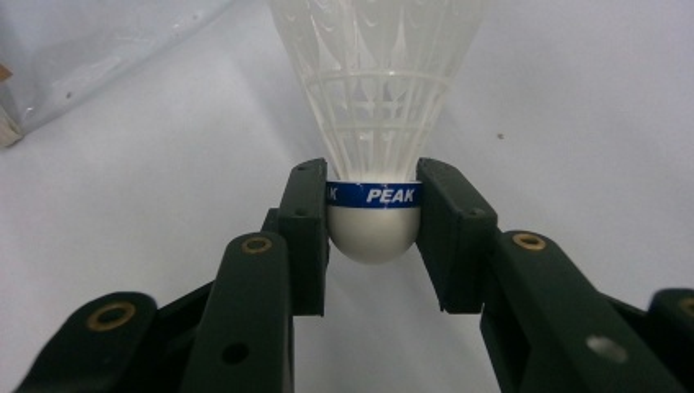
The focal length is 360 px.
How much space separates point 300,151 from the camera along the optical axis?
0.462 ft

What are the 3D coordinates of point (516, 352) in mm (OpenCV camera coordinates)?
(32, 29, 66)

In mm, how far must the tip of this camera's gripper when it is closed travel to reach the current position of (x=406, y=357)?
52

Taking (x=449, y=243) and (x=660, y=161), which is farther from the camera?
(x=660, y=161)

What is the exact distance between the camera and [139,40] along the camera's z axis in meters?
0.157

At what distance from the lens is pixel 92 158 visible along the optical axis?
0.148 m

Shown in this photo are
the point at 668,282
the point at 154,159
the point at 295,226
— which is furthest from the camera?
the point at 154,159

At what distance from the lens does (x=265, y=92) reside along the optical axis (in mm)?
147

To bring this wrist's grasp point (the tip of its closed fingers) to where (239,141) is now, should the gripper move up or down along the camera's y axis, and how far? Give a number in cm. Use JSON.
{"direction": "up", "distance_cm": 2.9}

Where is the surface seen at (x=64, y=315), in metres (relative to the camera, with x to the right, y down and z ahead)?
(-0.108, 0.045, 0.135)

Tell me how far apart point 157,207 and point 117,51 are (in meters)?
0.075

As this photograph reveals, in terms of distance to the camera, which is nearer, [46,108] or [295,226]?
[295,226]

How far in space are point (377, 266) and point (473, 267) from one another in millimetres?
57

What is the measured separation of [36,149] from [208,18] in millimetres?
92

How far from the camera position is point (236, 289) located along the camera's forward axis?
2.41 inches

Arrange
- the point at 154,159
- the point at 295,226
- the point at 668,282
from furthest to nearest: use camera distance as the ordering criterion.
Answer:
the point at 154,159
the point at 668,282
the point at 295,226

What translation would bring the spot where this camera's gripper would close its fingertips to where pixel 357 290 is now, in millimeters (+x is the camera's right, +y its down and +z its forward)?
(-5, 27, 16)

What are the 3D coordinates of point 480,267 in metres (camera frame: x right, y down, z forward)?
(0.029, 0.015, 0.076)

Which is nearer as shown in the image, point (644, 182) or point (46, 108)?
point (644, 182)

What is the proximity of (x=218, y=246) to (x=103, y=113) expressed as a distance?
0.079 meters

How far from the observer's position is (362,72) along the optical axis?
3.17 inches

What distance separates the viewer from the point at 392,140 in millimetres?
85

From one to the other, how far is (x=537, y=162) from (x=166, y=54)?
0.160 meters

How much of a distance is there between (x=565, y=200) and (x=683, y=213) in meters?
0.039

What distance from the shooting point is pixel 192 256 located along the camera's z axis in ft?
0.445

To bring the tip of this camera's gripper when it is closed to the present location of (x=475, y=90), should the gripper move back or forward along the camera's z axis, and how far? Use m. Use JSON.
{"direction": "forward", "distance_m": 0.028}

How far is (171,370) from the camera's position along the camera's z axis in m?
0.061
